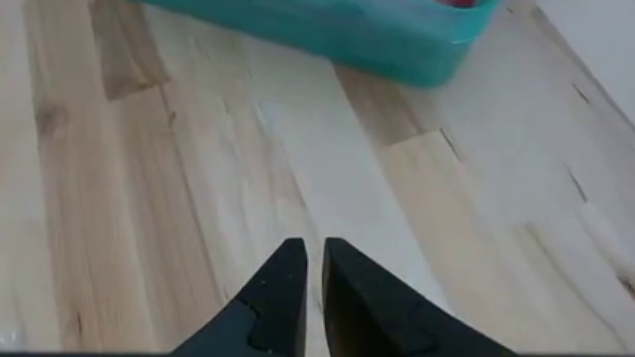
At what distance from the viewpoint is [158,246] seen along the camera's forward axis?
0.233 metres

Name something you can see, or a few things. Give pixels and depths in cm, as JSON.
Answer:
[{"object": "tray", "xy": [280, 2], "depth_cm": 25.5}]

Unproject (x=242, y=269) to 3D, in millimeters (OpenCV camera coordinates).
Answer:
(-37, 44, 229)

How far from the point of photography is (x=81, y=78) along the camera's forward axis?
0.281 meters

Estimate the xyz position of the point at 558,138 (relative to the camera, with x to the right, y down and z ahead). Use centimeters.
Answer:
(12.5, -2.1, 26.1)

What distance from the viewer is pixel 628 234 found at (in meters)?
0.239

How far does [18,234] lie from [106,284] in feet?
0.194

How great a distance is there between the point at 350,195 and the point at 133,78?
0.491ft

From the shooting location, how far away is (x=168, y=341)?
0.700 ft

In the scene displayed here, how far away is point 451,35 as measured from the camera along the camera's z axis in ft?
0.752

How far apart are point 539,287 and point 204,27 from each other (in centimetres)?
23.7

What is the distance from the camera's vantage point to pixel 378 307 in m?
0.074

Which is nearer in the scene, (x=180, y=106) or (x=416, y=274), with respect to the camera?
(x=416, y=274)

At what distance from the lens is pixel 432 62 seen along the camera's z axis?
0.826 feet

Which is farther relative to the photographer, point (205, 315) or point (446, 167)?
point (446, 167)

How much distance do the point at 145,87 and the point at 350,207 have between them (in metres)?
0.142

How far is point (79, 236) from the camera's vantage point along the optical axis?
0.772 feet

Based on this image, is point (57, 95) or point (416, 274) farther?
point (57, 95)
